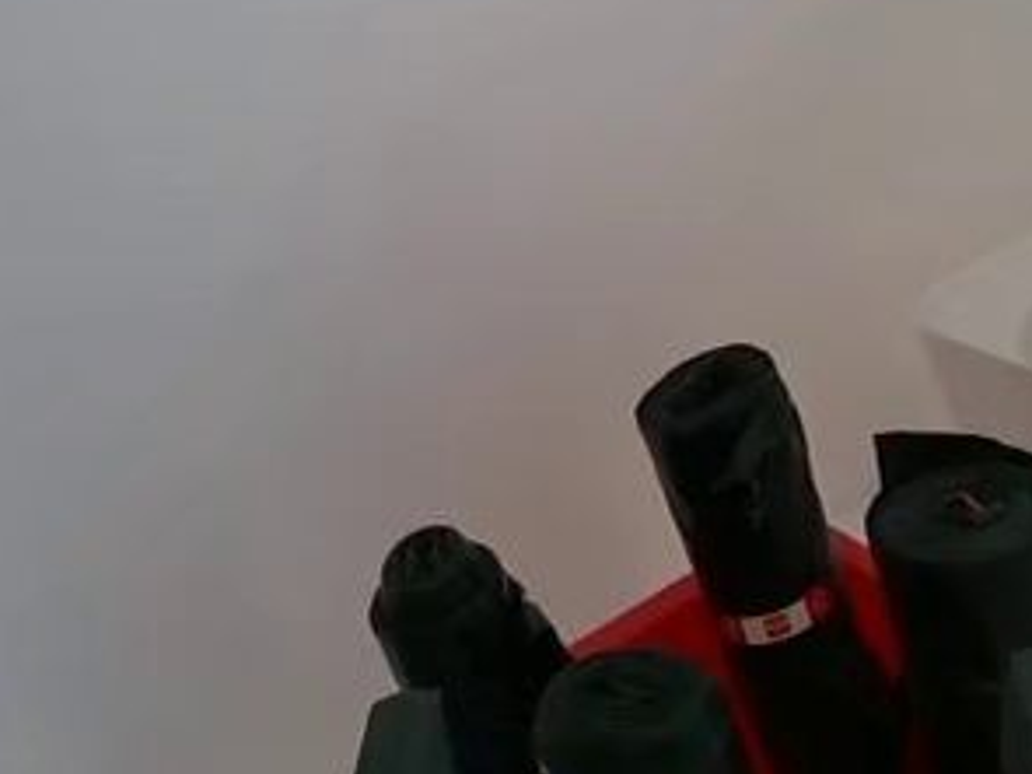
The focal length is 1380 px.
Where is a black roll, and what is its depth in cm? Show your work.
Location: (718, 422)
Edges: (715, 612), (833, 568)
Size in pixels = sqrt((833 - 715)**2 + (612 - 568)**2) = 126 px
True size ~ 3.8 cm
Depth = focal length * true size / size in pixels = 1380 * 3.8 / 126 = 41.6 cm
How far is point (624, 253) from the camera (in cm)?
55.7
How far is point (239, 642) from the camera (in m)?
0.508
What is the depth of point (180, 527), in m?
0.489
